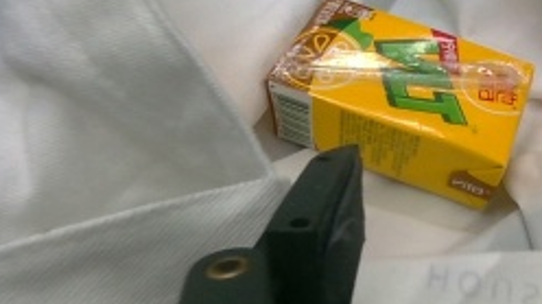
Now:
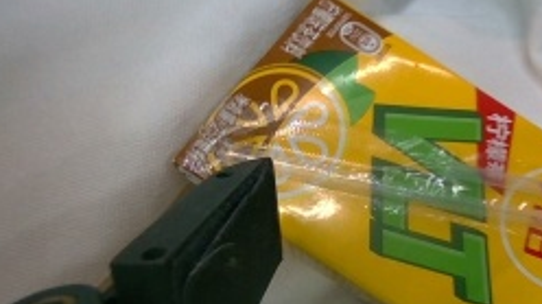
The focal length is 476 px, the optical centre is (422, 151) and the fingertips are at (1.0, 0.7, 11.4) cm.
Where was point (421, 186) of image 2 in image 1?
[410, 75]
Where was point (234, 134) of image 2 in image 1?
[298, 60]
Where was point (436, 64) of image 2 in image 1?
[404, 19]
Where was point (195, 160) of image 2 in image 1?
[278, 76]
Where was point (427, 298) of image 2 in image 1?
[427, 124]
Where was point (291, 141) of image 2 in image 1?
[331, 61]
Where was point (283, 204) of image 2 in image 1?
[334, 90]
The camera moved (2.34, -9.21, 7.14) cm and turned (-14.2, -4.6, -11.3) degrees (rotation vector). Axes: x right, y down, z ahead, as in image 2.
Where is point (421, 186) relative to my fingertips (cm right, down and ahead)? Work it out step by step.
Same point in image 1: (410, 75)
Lens distortion: small
With the camera's turn undone = (410, 75) rotated by (14.2, 4.6, 11.3) degrees = (477, -50)
Parallax in y = -50 - 186 = -236 px
Pixels from centre = -50 - 151 = -201 px
Depth = (focal length · move down - pixels from centre · move ahead) / parallax = (476 · (-9.21) - (-201) · 7.14) / (-236) = (-4383.96 - (-1435.14)) / (-236) = -2948.82 / (-236) = 12.5 cm
Right of the camera = (x - centre x) · depth / focal length = (421 - 422) · 12.5 / 476 = 0.0 cm
Down from the camera = (y - centre y) · depth / focal length = (186 - 151) · 12.5 / 476 = 0.9 cm
Offset = (right, down, depth) - fingertips = (0.0, 0.9, 12.5) - (1.0, 0.7, 11.4) = (-1.0, 0.2, 1.1) cm
Between the fingers? maybe
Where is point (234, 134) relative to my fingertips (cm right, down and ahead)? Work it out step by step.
Same point in image 1: (298, 60)
Lens distortion: small
With the camera's turn undone = (298, 60) rotated by (14.2, 4.6, 11.3) degrees = (363, -89)
Parallax in y = -89 - 134 = -223 px
Pixels from centre = -89 - 151 = -240 px
Depth = (focal length · move down - pixels from centre · move ahead) / parallax = (476 · (-9.21) - (-240) · 7.14) / (-223) = (-4383.96 - (-1713.6)) / (-223) = -2670.36 / (-223) = 12.0 cm
Right of the camera = (x - centre x) · depth / focal length = (234 - 422) · 12.0 / 476 = -4.7 cm
Down from the camera = (y - centre y) · depth / focal length = (134 - 151) · 12.0 / 476 = -0.4 cm
Offset = (right, down, depth) - fingertips = (-4.7, -0.4, 12.0) - (1.0, 0.7, 11.4) = (-5.7, -1.1, 0.6) cm
Between the fingers? no
